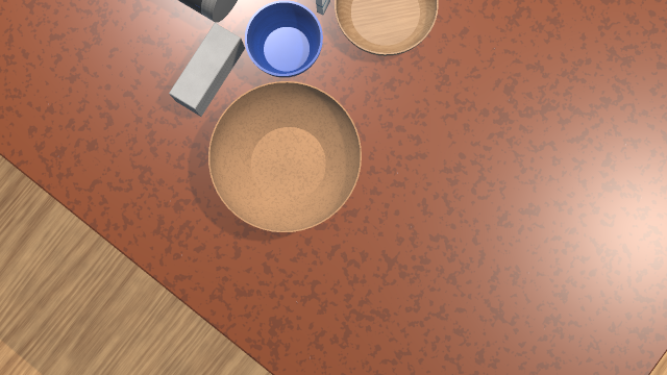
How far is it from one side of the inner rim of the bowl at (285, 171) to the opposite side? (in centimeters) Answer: 16
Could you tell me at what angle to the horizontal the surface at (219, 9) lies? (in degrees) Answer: 89
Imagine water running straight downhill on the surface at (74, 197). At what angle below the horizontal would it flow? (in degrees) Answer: 0
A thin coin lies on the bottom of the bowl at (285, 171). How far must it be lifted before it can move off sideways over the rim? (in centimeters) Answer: 5
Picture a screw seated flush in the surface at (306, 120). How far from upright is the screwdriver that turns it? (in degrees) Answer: 41
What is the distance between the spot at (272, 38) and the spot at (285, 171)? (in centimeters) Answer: 15
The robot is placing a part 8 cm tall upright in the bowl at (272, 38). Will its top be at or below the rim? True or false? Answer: False
